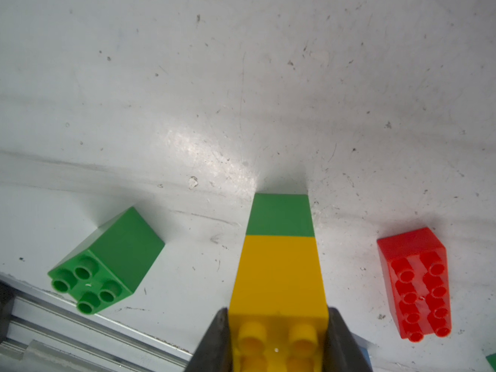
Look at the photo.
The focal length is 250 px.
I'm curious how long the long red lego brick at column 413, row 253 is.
6.3 cm
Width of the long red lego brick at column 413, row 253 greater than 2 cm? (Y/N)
Y
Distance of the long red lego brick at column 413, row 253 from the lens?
14.1 cm
